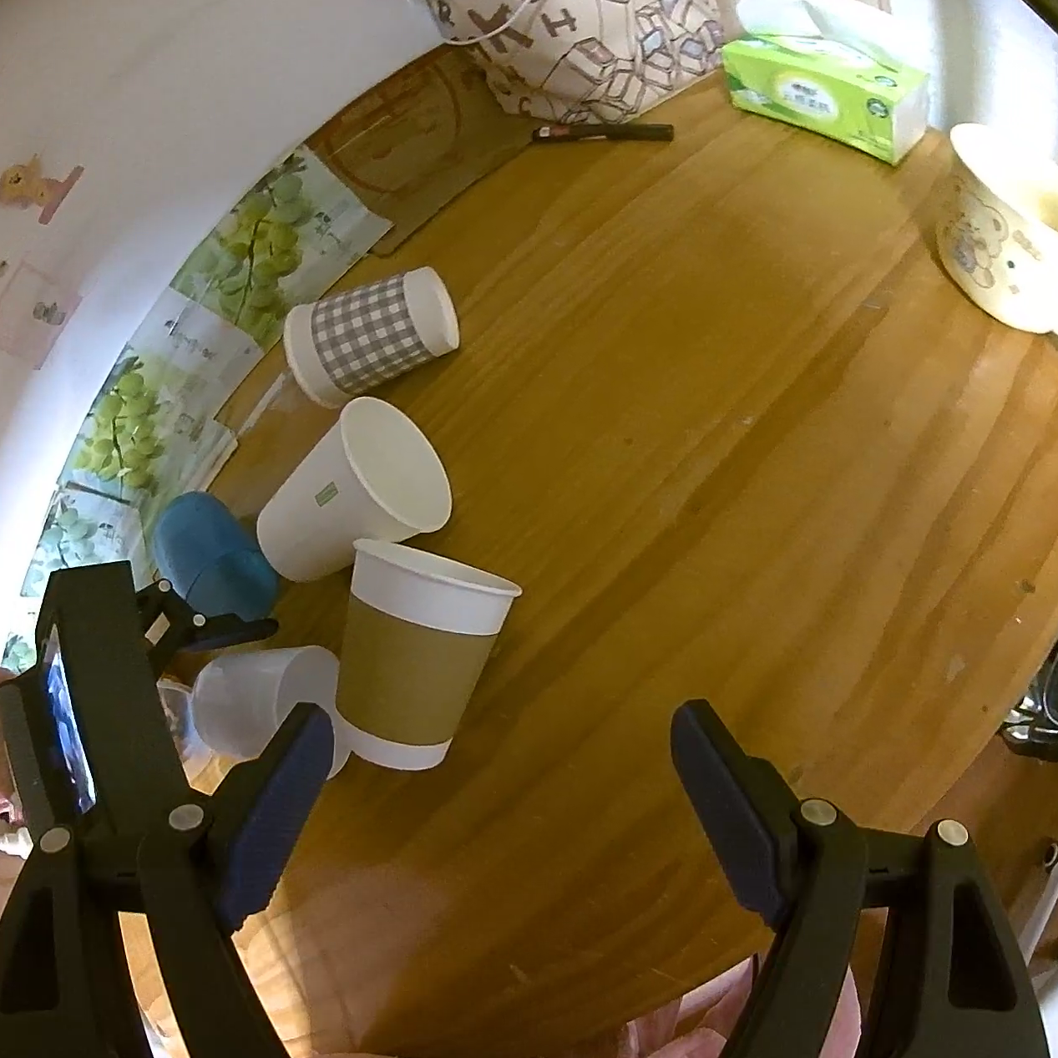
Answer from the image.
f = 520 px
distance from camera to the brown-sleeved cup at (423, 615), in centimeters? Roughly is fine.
18 centimeters
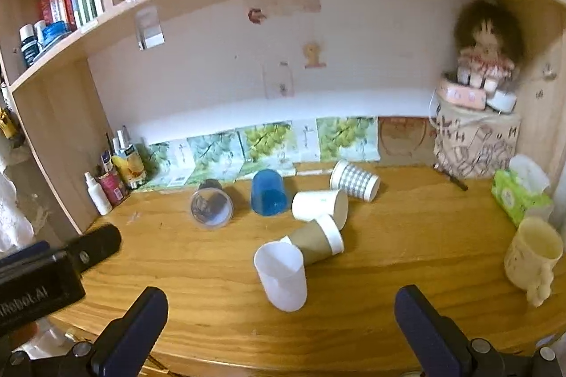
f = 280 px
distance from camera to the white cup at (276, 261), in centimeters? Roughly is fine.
36 centimeters
